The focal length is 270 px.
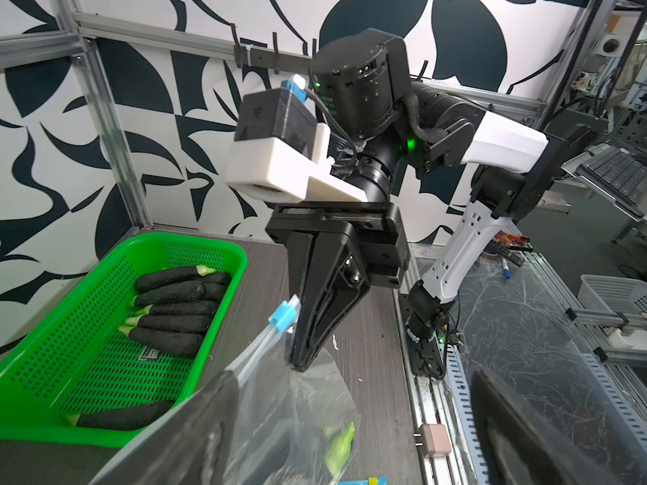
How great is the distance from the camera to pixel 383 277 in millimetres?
201

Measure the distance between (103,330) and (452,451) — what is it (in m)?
0.675

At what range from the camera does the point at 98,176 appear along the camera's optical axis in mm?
701

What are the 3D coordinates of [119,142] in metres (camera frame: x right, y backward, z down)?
(-0.496, -0.712, -0.233)

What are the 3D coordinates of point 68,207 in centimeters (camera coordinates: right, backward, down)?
(-54.0, -63.6, -7.2)

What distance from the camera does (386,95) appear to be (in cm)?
19.9

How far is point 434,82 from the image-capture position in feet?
1.921

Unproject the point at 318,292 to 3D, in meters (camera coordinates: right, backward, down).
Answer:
(-0.002, -0.171, 0.029)

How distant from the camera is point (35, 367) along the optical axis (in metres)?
0.454

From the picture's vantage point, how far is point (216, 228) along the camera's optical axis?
2.836ft

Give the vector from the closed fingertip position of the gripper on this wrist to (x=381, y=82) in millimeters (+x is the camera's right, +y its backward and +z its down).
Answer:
(33, -95, -157)

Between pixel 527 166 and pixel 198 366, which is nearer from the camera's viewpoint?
pixel 527 166

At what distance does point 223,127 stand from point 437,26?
52.8cm

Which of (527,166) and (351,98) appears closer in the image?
(351,98)

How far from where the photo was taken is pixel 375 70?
0.604 ft

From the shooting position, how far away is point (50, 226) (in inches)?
23.73

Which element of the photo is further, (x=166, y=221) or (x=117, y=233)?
(x=166, y=221)

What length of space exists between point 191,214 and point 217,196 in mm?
105

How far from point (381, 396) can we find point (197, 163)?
68.6 centimetres

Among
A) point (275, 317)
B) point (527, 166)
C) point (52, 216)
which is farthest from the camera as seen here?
point (52, 216)

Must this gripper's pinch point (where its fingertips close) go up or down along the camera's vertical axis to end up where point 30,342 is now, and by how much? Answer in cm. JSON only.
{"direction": "down", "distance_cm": 8.9}

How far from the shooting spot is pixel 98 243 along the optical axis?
72.7 cm

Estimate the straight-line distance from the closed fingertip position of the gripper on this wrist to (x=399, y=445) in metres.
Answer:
0.486

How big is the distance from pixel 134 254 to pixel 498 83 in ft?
2.913

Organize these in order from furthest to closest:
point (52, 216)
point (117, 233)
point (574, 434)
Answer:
point (117, 233) > point (52, 216) > point (574, 434)

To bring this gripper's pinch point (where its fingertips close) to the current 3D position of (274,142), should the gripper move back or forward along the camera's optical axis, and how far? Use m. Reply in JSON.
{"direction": "forward", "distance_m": 0.026}

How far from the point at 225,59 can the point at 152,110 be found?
225mm
